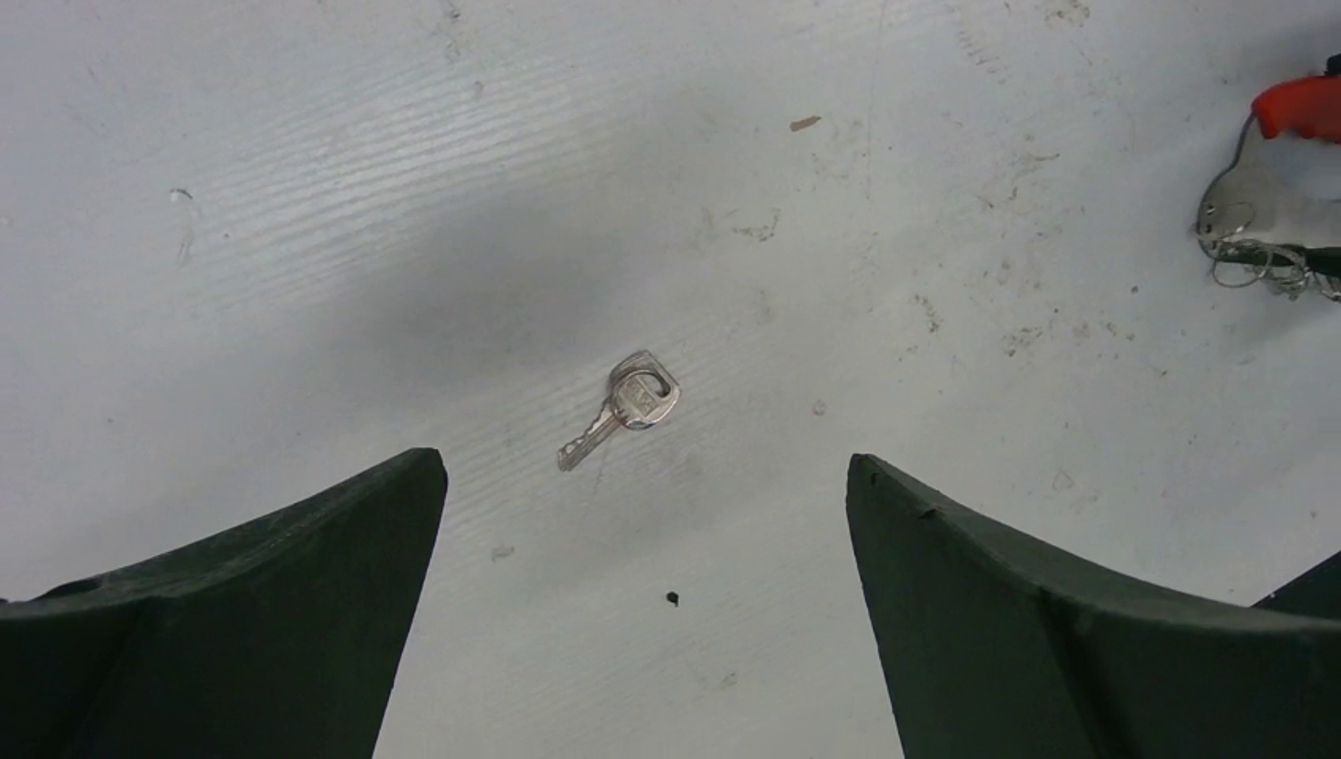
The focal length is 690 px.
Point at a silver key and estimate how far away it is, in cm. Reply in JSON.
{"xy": [644, 391], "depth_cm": 25.6}
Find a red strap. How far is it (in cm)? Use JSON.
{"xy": [1297, 106], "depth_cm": 30.2}
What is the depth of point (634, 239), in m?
0.24
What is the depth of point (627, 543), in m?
0.27
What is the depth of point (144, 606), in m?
0.07
